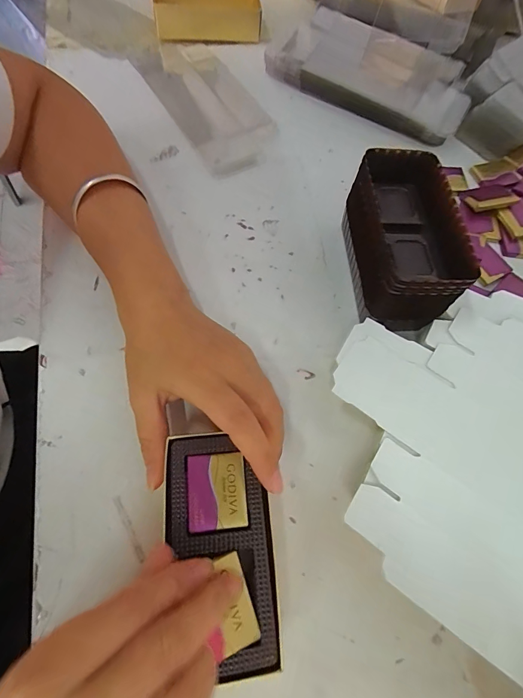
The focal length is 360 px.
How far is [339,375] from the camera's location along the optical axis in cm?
23.8

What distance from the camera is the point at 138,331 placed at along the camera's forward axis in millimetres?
229

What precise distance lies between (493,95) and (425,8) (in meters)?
0.138

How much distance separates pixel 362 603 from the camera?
0.683 ft

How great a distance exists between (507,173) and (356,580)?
1.264 ft

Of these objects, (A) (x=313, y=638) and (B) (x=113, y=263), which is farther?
(B) (x=113, y=263)

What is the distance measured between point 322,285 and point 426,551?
0.192 metres

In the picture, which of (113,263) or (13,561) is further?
(13,561)

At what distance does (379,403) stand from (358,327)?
55 mm

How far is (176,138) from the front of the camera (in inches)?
13.60

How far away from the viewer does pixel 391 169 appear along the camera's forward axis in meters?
0.268

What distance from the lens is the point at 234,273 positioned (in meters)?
0.294

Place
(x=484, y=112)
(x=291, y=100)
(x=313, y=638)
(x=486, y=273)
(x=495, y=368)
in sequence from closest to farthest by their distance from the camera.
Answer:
(x=313, y=638) < (x=495, y=368) < (x=486, y=273) < (x=484, y=112) < (x=291, y=100)

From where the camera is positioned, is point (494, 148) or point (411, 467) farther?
point (494, 148)

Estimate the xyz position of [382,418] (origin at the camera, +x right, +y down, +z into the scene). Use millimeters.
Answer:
(77, 44, 229)

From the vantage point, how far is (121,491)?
0.222 m

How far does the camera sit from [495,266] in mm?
304

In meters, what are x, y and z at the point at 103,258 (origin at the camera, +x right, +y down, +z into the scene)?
(-0.112, -0.064, 0.256)

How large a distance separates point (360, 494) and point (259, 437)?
0.239ft

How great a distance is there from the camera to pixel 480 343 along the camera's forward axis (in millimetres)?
251

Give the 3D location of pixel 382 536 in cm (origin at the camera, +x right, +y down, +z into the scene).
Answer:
(6.6, 10.1, 19.6)

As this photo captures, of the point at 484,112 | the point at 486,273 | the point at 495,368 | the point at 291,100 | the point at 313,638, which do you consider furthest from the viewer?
the point at 291,100

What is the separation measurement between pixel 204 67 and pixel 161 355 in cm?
36.7
